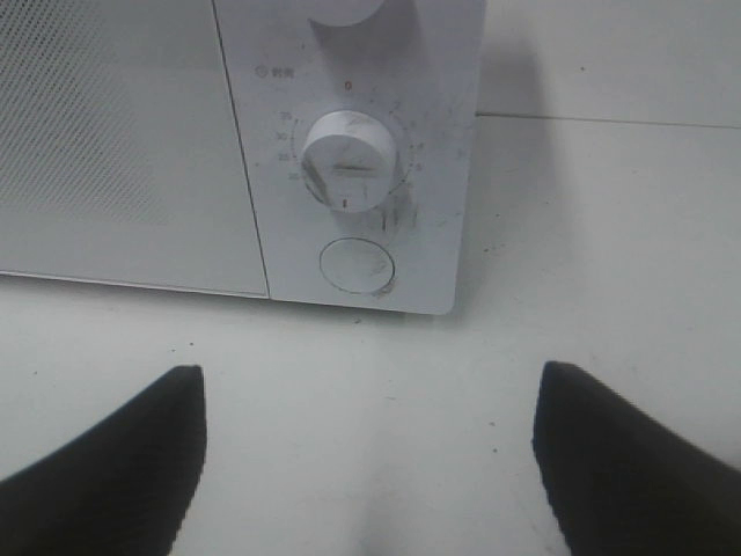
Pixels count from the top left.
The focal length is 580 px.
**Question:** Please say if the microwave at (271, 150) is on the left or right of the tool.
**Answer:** left

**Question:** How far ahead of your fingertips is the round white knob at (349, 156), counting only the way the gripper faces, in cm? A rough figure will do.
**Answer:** 11 cm ahead.

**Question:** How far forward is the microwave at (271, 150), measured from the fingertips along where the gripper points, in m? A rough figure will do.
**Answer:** Around 0.13 m to go.

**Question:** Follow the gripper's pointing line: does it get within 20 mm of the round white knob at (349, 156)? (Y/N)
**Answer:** N

